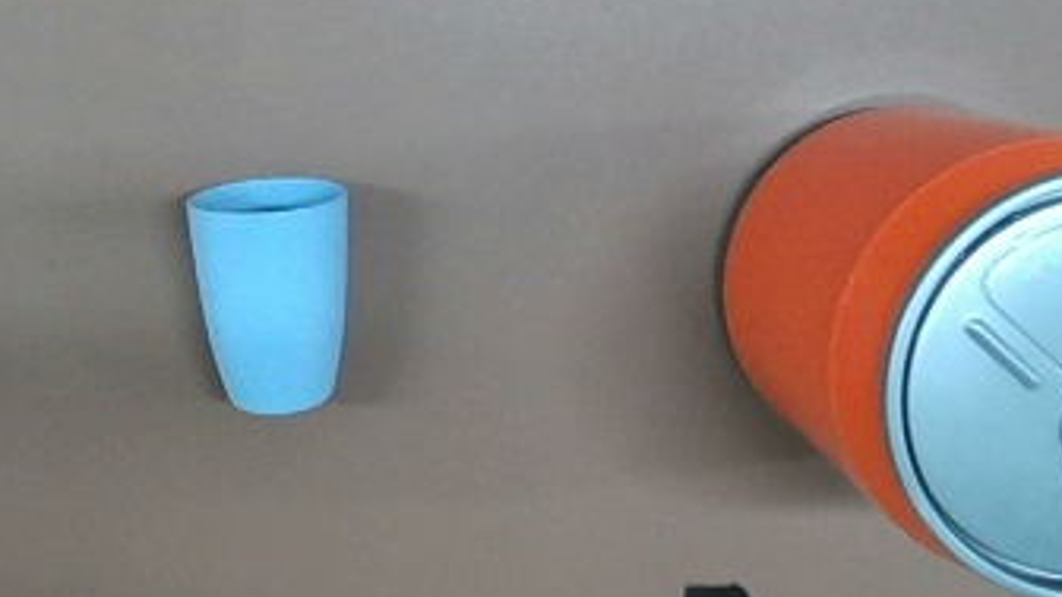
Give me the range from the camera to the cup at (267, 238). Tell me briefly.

Depth: 58.5 centimetres.

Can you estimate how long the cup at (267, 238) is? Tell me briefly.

My estimate is 11.9 centimetres.

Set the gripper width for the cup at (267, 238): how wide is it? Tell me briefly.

Maybe 7.2 centimetres.

